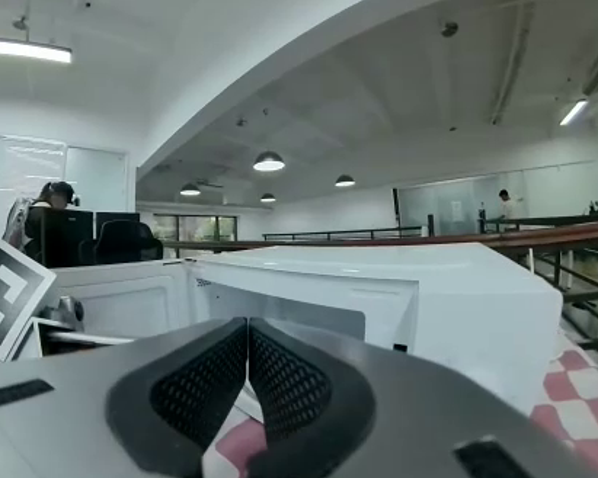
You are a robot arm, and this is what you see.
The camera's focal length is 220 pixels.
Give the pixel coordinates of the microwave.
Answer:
(x=397, y=291)
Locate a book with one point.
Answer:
I don't see any book in this image.
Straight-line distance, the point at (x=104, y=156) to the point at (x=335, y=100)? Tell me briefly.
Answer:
The 3D distance between the point at (x=104, y=156) and the point at (x=335, y=100) comes to 4.00 m.
